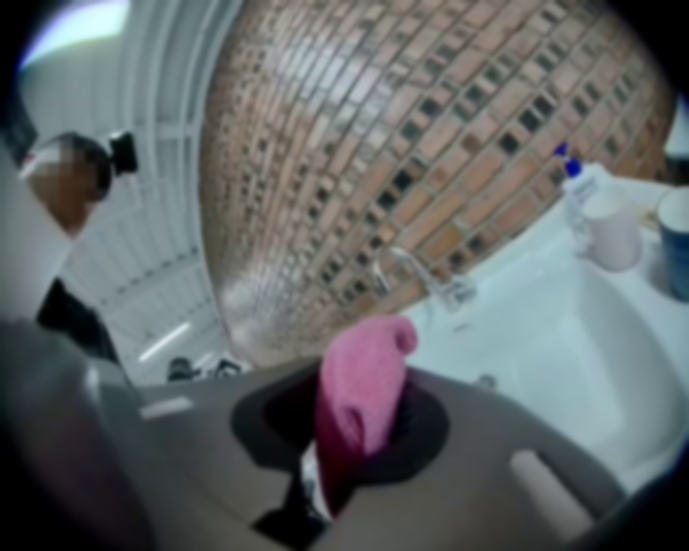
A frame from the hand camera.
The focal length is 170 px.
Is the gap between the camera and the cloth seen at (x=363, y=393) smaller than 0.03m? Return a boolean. False
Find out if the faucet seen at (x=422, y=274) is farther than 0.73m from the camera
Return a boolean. False
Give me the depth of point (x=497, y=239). 0.308m.
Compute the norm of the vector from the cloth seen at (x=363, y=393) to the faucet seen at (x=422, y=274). 0.353m.
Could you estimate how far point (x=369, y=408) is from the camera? 0.068m.
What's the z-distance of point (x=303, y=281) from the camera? 0.767m.
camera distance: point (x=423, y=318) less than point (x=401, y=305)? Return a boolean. True
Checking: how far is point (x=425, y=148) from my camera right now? 0.303m.
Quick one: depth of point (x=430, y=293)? 0.468m.
